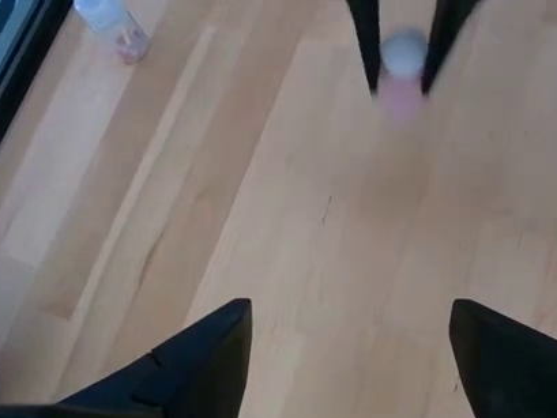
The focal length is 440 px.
left or right: which way does the translucent bottle seen at <108, 25> go to reach the white cap seen at <405, 46>?
[A] right [B] left
A
Moving 100 millimetres along the pointing direction, do the gripper's fingertips overshoot the white cap seen at <405, 46>?
[A] No [B] Yes
A
For the translucent bottle seen at <108, 25> to reach the white cap seen at <405, 46>, which depth direction relative to the camera is needed: farther or closer?
[A] farther [B] closer
B
